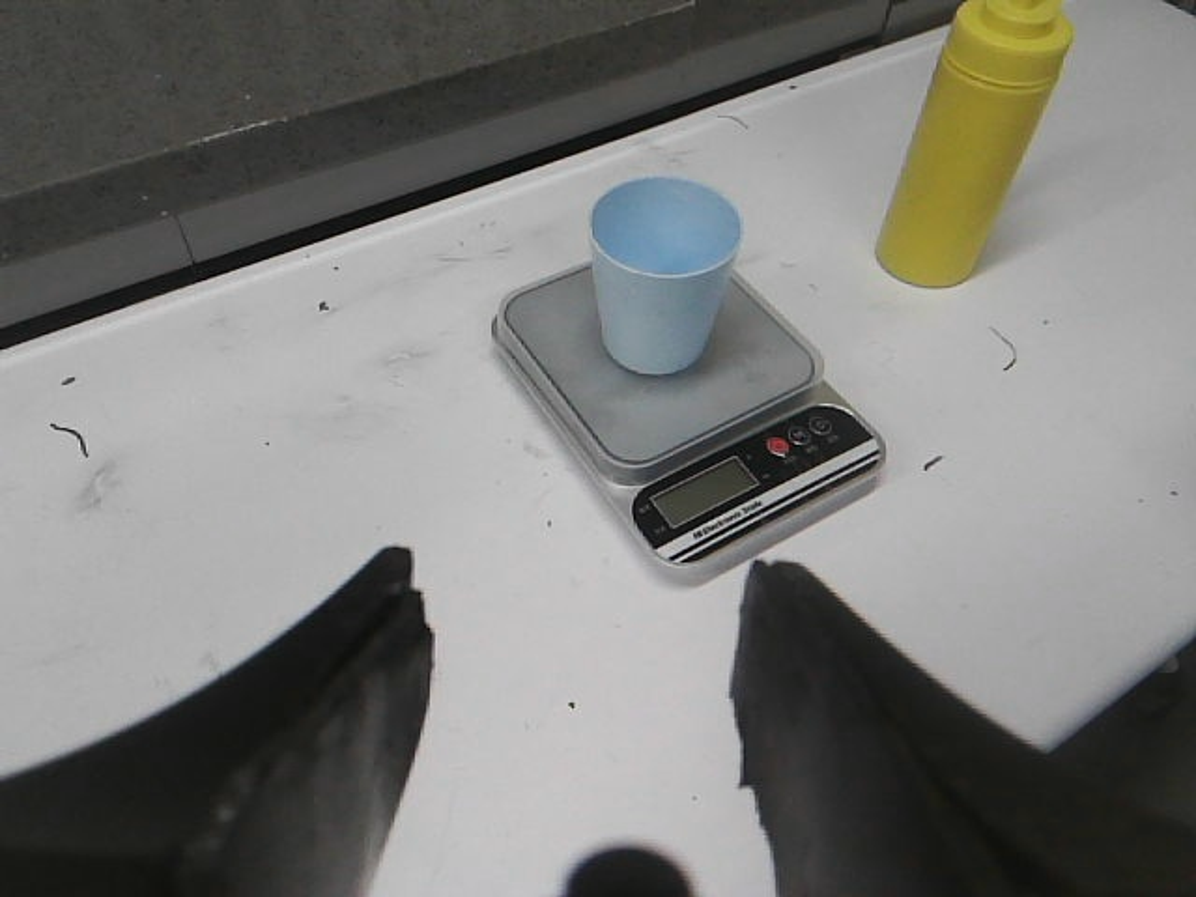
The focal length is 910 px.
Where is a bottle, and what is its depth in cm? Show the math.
Pixel: (995, 79)
Opposite edges: (919, 117), (1021, 155)
Apparent size = sqrt((1021 - 919)^2 + (155 - 117)^2) = 109 px
Physical size: about 6.1 cm
Distance = focal length * physical size / apparent size = 910 * 6.1 / 109 = 50.9 cm
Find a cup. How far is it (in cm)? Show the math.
Pixel: (666, 234)
Opposite edges: (666, 178), (666, 372)
Apparent size = 372 - 178 = 194 px
Physical size: about 9.9 cm
Distance = focal length * physical size / apparent size = 910 * 9.9 / 194 = 46.4 cm
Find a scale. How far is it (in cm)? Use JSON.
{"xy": [720, 456], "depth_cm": 47.6}
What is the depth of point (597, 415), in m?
0.47
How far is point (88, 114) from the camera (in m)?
0.54
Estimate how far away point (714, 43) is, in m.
0.69
